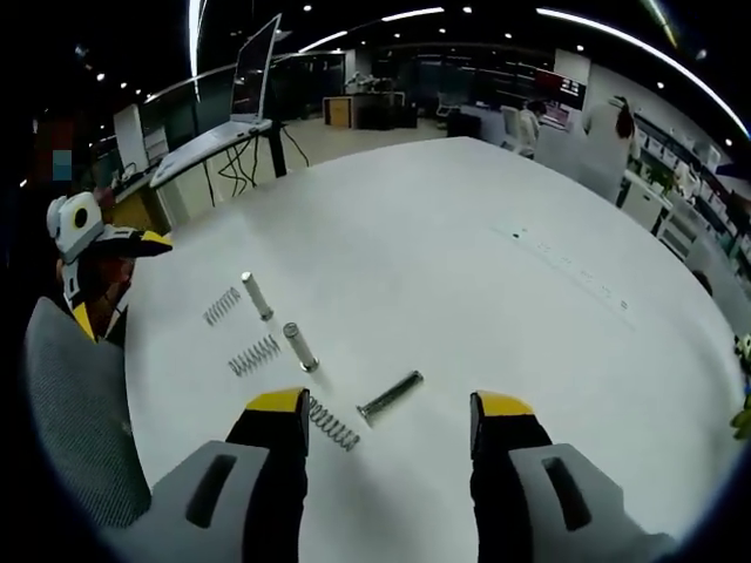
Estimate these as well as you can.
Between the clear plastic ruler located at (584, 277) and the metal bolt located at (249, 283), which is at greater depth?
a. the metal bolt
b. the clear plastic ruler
b.
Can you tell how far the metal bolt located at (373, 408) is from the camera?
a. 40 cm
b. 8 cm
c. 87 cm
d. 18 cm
d.
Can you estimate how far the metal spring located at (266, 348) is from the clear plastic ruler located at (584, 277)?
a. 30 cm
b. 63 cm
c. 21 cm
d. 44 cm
d.
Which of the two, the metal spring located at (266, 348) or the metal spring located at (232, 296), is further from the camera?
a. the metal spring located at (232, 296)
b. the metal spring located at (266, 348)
a.
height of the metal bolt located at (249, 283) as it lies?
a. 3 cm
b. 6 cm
b.
